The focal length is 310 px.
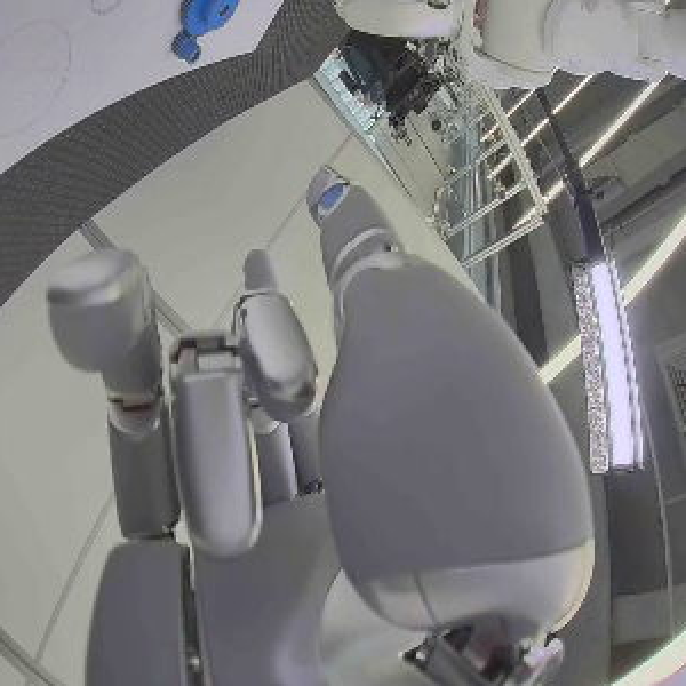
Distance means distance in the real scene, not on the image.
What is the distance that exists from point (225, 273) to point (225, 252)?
6.8 cm

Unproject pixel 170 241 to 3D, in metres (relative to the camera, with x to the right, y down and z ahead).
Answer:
(-0.635, -0.287, 1.005)

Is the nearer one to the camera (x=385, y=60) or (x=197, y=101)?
(x=197, y=101)

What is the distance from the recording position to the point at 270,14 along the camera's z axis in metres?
0.292

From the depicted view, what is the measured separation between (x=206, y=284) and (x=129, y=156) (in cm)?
93.1

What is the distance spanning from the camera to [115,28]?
0.431 ft

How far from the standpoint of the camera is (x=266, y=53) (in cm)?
38.5

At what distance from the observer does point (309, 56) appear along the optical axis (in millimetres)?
563

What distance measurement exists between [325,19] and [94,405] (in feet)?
3.770

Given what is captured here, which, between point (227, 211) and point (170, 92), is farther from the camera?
point (227, 211)

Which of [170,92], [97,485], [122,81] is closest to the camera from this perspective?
[122,81]

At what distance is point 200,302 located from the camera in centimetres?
115.3

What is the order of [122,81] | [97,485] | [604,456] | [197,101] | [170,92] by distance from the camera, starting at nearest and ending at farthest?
[122,81] → [170,92] → [197,101] → [604,456] → [97,485]

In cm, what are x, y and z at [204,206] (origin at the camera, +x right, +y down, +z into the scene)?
(-53.5, -40.9, 107.0)

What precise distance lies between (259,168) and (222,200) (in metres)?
0.197

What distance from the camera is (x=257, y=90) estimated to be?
487 millimetres

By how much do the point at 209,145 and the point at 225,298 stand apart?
501 mm

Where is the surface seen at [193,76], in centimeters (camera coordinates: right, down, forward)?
(-17.5, -24.0, 27.6)

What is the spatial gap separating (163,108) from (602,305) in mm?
835

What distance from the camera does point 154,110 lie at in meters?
0.261

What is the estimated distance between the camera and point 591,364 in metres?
0.536

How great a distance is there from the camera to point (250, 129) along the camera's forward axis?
1.101 metres
